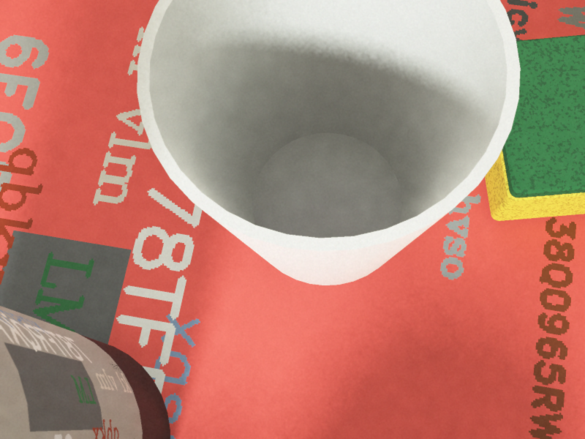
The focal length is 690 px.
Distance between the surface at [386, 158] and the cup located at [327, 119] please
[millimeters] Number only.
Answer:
27
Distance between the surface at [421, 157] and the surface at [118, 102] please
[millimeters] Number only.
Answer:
131
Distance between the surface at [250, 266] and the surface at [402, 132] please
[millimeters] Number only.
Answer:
77
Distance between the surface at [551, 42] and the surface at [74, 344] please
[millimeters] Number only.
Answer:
190
